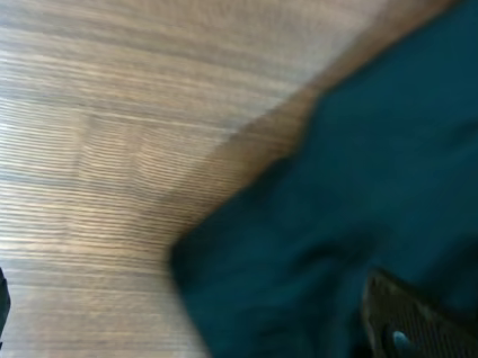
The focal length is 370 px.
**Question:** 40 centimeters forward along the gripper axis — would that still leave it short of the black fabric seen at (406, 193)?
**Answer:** No

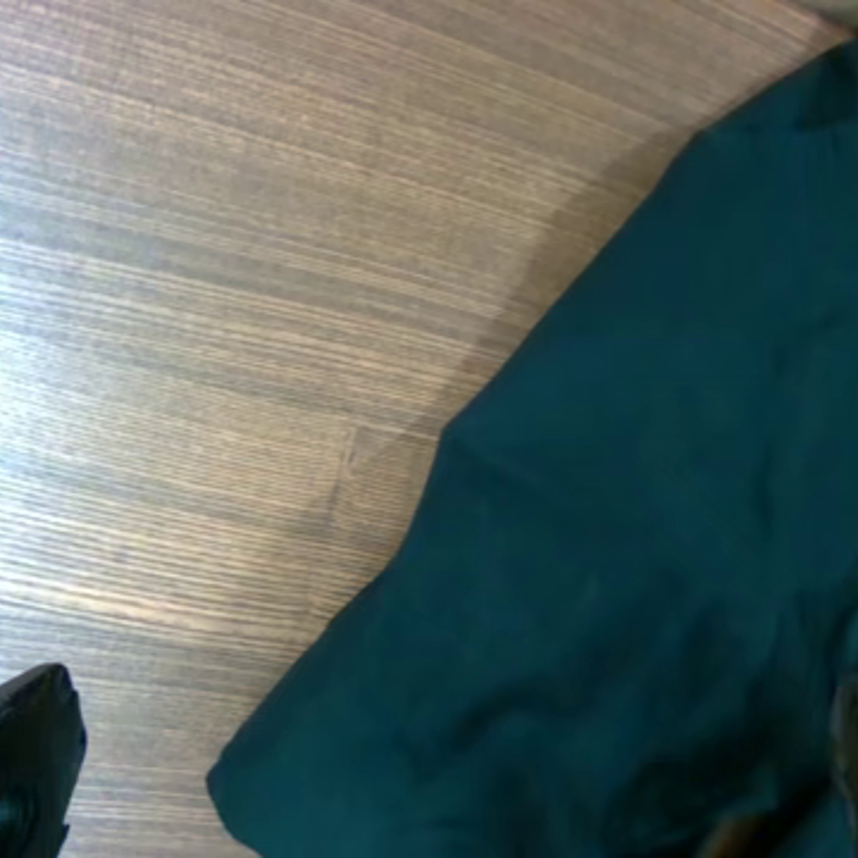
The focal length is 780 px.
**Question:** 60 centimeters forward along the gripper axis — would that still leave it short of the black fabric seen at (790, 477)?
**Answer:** No

